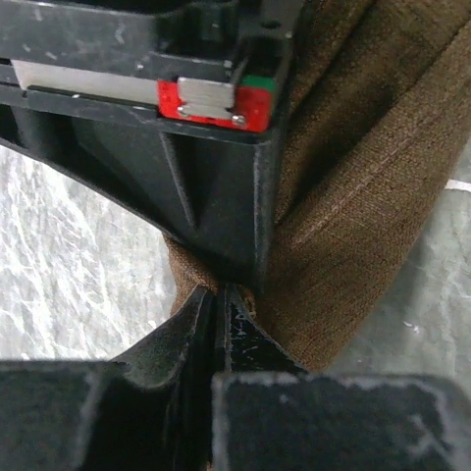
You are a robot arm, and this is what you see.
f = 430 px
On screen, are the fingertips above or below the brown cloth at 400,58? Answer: below
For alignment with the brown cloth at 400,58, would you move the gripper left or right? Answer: right
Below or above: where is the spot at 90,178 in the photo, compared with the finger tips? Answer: above
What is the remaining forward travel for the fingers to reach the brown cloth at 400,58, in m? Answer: 0.049
